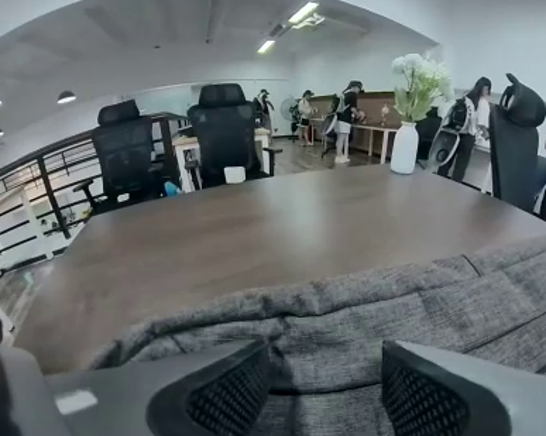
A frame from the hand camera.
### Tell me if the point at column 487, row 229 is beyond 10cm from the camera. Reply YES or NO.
YES

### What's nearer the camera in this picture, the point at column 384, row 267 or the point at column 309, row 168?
The point at column 384, row 267 is in front.

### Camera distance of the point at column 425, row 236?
About 21.5cm from the camera.

